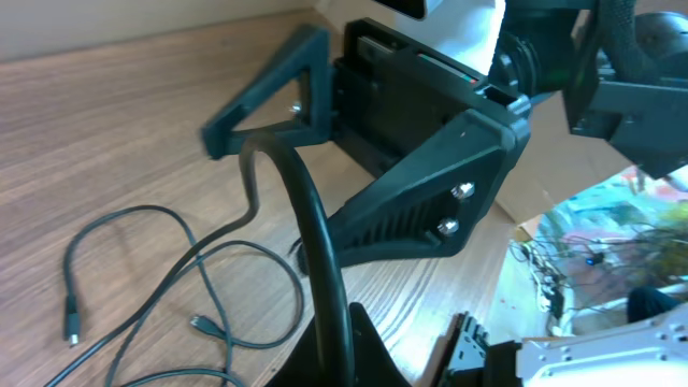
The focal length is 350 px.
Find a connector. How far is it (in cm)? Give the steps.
Position in the image: (72, 326)
Edges: (71, 346), (73, 296)
Size in the image = √((73 - 71)² + (346 - 296)²) = 50 px
True size ≈ 4.9 cm
Depth = focal length × true size / size in the image = 350 × 4.9 / 50 = 34.3 cm
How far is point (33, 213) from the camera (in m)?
0.382
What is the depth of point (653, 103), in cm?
16.6
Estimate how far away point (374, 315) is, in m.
0.551
